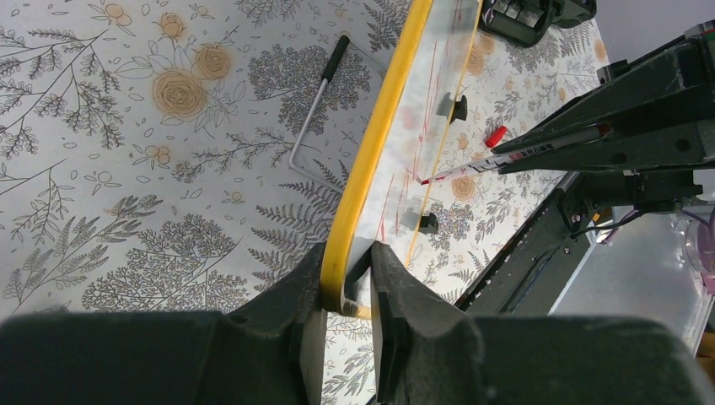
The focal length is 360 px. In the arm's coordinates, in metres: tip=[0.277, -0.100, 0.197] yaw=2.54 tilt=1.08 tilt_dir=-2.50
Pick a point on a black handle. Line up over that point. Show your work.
Black handle: pixel (343, 41)
Spot straight below the gripper: (244, 250)
Gap right in the picture ~ 0.088 m
Gap up in the picture ~ 0.211 m
Picture right, in the arm's axes = (cos(yaw), sin(yaw)) = (cos(2.54), sin(2.54)) = (-0.824, 0.566)
Picture up, in the arm's axes = (-sin(yaw), cos(yaw)) = (-0.566, -0.824)
Move = gap right * picture right + gap up * picture up = 0.088 * (-0.824, 0.566) + 0.211 * (-0.566, -0.824) = (-0.192, -0.124) m
New position = tip + move = (0.277, -0.100) + (-0.192, -0.124) = (0.085, -0.224) m
Length of the move = sqrt((-0.192)**2 + (-0.124)**2) = 0.229 m
Lined up before moving (within 0.02 m)? 0.229 >= 0.02, so no
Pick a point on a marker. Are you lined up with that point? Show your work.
Marker: pixel (495, 162)
Spot straight below the gripper: (244, 250)
Gap right in the picture ~ 0.144 m
Gap up in the picture ~ 0.065 m
Picture right, in the arm's axes = (cos(yaw), sin(yaw)) = (cos(2.54), sin(2.54)) = (-0.824, 0.566)
Picture up, in the arm's axes = (-sin(yaw), cos(yaw)) = (-0.566, -0.824)
Move = gap right * picture right + gap up * picture up = 0.144 * (-0.824, 0.566) + 0.065 * (-0.566, -0.824) = (-0.155, 0.028) m
New position = tip + move = (0.277, -0.100) + (-0.155, 0.028) = (0.122, -0.072) m
Length of the move = sqrt((-0.155)**2 + 0.028**2) = 0.158 m
Lined up (within 0.02 m)? 0.158 >= 0.02, so no
